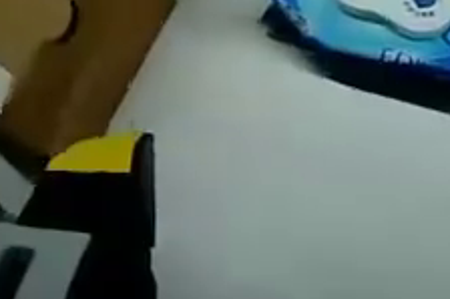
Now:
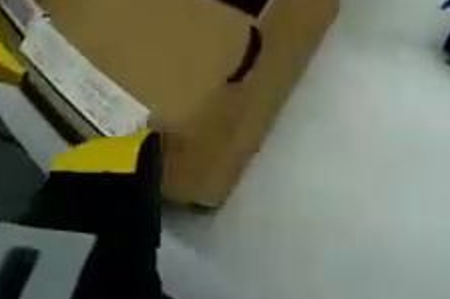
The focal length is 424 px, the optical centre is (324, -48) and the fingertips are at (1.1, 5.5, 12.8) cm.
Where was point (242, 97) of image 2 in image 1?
[70, 63]
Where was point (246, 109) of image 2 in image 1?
[75, 77]
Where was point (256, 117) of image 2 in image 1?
[87, 89]
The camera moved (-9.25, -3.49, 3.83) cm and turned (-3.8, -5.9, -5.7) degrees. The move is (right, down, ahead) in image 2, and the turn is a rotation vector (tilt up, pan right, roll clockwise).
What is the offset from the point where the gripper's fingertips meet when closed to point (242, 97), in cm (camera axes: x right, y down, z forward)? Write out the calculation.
In image 1: (70, 63)
Lens distortion: too large to triangulate
Estimated depth ≈ 19.4 cm
Right of the camera ≈ -4.0 cm
Down from the camera ≈ 7.0 cm
From the fingertips = (right, down, depth) − fingertips = (-4.0, 7.0, 19.4) − (1.1, 5.5, 12.8) = (-5.1, 1.5, 6.6) cm
Between the fingers? no
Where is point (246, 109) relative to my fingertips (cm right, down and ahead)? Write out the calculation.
In image 1: (75, 77)
Lens distortion: too large to triangulate
Estimated depth ≈ 20.2 cm
Right of the camera ≈ -4.0 cm
Down from the camera ≈ 8.0 cm
From the fingertips = (right, down, depth) − fingertips = (-4.0, 8.0, 20.2) − (1.1, 5.5, 12.8) = (-5.1, 2.5, 7.4) cm
Between the fingers? no
